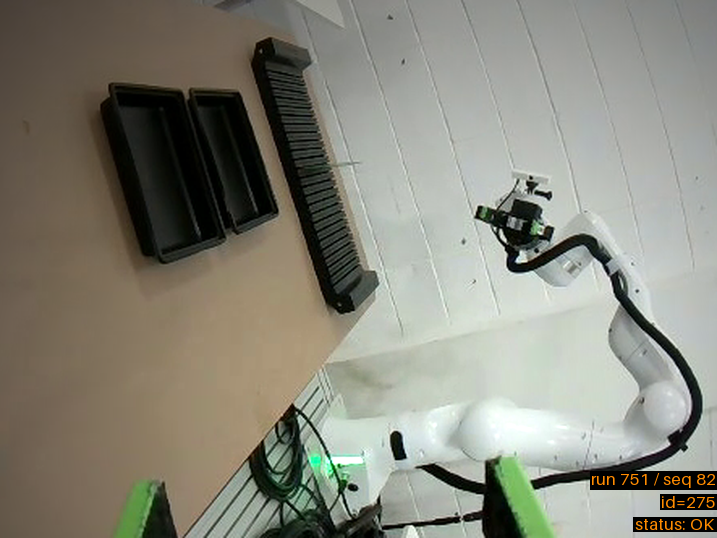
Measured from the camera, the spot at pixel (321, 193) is 102.2 centimeters away.
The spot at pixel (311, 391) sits 117.2 centimeters from the camera.
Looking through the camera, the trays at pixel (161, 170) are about 61.9 centimeters away.
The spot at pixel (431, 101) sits 209.6 centimeters from the camera.
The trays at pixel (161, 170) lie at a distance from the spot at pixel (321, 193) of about 43.1 centimeters.
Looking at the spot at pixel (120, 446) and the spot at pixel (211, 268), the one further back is the spot at pixel (211, 268).
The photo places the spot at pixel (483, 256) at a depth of 214.4 centimeters.
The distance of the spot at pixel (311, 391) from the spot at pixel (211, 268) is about 56.2 centimeters.
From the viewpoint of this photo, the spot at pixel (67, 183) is 47.7 centimeters away.
